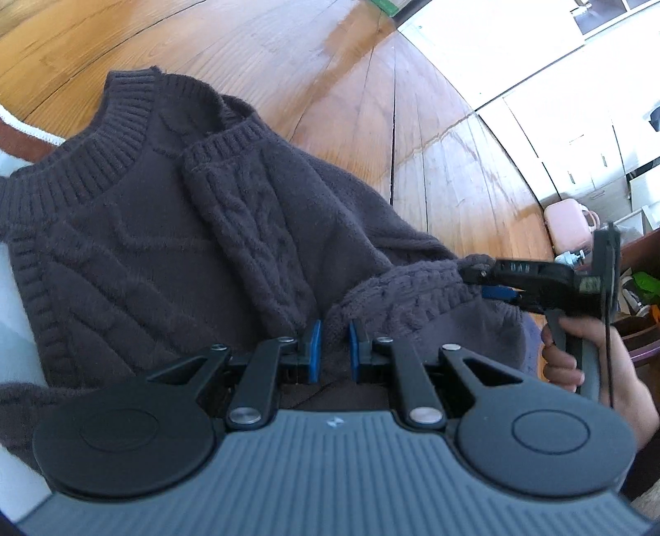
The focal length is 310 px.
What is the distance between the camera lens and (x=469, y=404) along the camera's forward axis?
6.8 centimetres

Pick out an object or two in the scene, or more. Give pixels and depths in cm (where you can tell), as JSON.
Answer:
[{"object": "dark cable-knit sweater vest", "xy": [156, 230]}, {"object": "wooden floor", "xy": [288, 54], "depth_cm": 32.0}]

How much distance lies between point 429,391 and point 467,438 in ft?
0.063

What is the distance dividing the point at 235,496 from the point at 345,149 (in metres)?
0.332

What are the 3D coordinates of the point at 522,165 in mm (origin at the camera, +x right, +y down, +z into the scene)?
(858, -484, 1175)

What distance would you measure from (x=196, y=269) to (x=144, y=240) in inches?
1.42

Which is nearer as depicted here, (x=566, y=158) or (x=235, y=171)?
(x=235, y=171)

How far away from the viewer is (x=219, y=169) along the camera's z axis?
0.584 feet

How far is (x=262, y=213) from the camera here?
0.619 ft

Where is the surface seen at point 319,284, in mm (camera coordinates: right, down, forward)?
(-11, 9, 197)

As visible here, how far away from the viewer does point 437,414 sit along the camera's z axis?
0.063 metres

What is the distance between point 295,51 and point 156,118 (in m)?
0.259

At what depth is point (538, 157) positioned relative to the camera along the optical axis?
3.656ft

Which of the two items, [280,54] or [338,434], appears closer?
[338,434]

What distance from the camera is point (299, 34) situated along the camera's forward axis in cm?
36.2

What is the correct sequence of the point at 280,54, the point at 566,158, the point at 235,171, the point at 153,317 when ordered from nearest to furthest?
the point at 153,317 < the point at 235,171 < the point at 280,54 < the point at 566,158

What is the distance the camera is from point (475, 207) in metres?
0.579

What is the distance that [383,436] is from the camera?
2.25 inches
